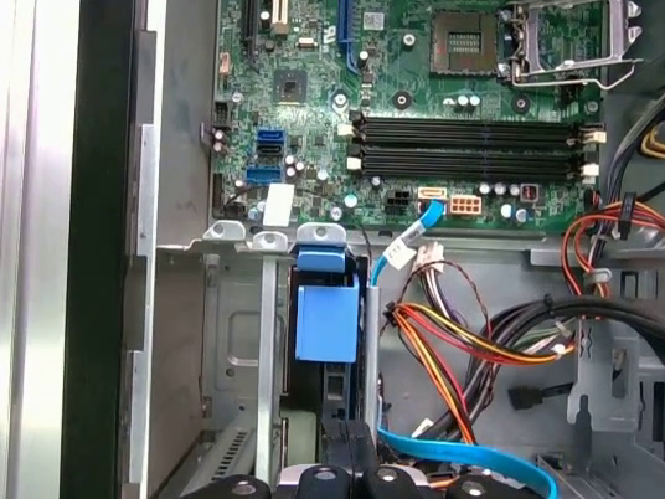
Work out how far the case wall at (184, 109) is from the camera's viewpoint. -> About 27.0 cm.
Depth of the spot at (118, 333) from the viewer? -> About 15.9 cm.
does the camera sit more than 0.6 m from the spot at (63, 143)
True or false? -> False.
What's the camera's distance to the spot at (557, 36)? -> About 31.7 cm.
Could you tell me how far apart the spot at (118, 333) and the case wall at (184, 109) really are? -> About 15.4 cm.
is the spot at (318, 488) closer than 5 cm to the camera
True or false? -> False.
